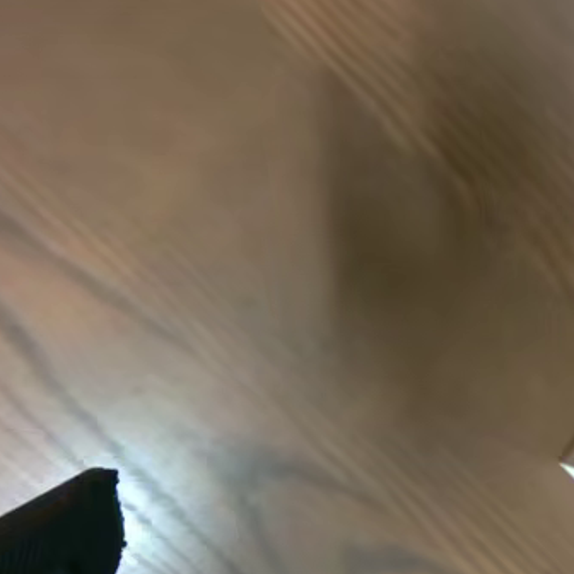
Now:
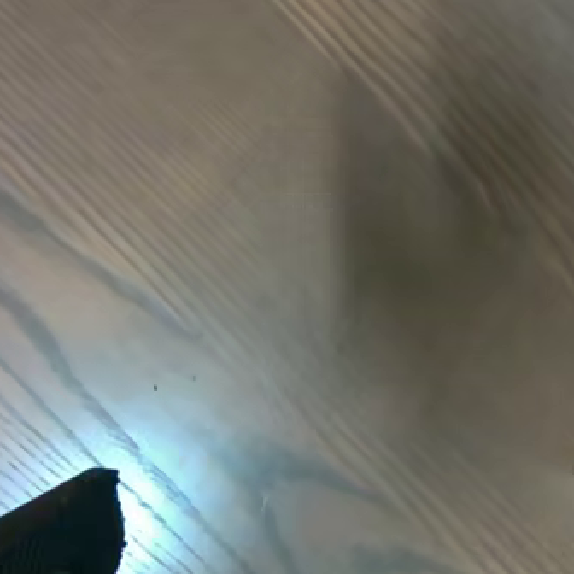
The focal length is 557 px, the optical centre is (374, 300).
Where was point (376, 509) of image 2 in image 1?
[363, 507]
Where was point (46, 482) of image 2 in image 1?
[30, 488]
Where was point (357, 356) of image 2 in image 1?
[342, 354]
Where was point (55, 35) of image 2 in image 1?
[30, 35]
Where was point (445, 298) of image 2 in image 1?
[428, 294]
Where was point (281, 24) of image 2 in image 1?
[259, 23]
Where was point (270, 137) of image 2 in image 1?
[250, 136]
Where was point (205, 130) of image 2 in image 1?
[185, 130]
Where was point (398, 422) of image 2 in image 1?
[384, 420]
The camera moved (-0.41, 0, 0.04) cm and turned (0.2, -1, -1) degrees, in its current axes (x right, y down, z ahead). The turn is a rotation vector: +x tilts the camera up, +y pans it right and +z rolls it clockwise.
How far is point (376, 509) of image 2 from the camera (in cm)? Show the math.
Same point in image 1: (363, 507)
Lens distortion: small
With the camera's turn undone = (363, 507) rotated by (-0.2, 1, 1) degrees = (369, 509)
Shift in x = 369 − 376 = -7 px, too small to triangulate
Estimated depth ≈ 33.2 cm
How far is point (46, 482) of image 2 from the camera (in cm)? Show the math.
Same point in image 1: (30, 488)
Lens distortion: small
With the camera's turn undone = (30, 488) rotated by (-0.2, 1, 1) degrees = (40, 482)
Shift in x = 40 − 46 = -6 px, too small to triangulate
Estimated depth ≈ 30.2 cm
